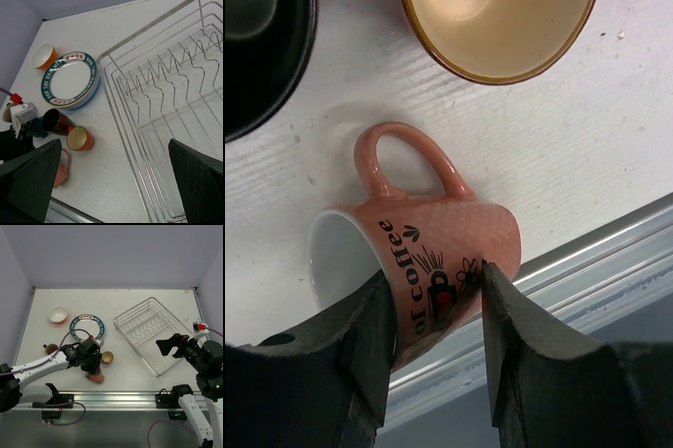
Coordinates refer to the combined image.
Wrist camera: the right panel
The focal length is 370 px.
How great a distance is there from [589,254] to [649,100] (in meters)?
0.103

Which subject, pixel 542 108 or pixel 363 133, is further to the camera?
pixel 542 108

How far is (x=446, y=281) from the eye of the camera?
0.432 ft

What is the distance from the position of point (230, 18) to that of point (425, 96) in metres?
0.080

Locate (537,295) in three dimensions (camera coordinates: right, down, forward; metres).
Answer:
(0.062, 0.050, 0.255)

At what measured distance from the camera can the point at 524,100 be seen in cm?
18.4

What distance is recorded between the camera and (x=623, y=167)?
0.221m

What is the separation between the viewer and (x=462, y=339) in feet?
0.845

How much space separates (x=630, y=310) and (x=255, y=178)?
0.919ft

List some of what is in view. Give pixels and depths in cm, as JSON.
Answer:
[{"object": "pink mug", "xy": [433, 242], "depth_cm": 13.4}]

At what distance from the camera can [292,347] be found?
0.224 ft

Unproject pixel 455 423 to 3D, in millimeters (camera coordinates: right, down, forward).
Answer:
(6, 170, 308)

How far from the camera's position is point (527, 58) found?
0.125 m

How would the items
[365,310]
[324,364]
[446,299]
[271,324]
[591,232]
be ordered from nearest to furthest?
[324,364] → [365,310] → [446,299] → [271,324] → [591,232]

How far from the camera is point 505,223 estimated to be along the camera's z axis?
17.2 cm

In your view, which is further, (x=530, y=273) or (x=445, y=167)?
(x=530, y=273)

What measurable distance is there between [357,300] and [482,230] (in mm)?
69

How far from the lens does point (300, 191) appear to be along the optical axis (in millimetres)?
180
